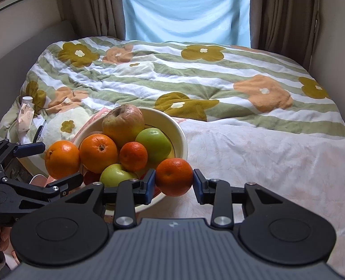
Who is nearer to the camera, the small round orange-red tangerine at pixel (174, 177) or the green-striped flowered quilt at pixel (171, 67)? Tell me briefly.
the small round orange-red tangerine
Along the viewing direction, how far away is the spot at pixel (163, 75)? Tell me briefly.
Roughly 793 mm from the viewpoint.
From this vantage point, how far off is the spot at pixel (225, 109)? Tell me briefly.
The spot at pixel (225, 109) sits about 578 mm away.
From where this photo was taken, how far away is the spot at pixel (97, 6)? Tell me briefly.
The spot at pixel (97, 6) sits about 958 mm away.
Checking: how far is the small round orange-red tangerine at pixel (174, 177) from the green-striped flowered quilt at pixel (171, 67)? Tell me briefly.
roughly 807 mm
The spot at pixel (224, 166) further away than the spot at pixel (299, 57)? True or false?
False.
